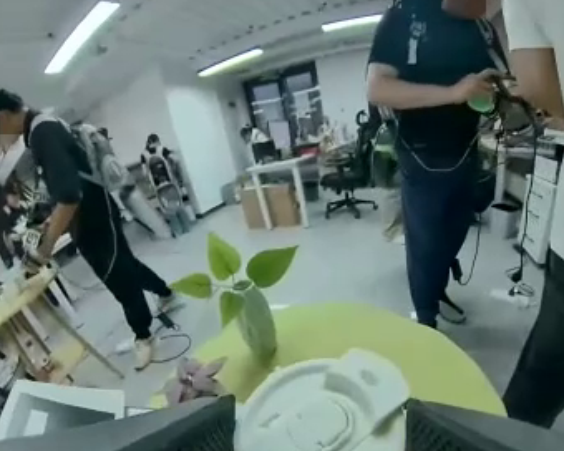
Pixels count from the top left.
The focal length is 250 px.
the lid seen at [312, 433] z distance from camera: 0.2 ft
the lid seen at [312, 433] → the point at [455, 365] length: 1.0 ft
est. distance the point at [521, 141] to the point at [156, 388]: 12.2 ft
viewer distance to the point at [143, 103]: 13.7 ft
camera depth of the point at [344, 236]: 8.0 ft
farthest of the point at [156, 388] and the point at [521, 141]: the point at [521, 141]
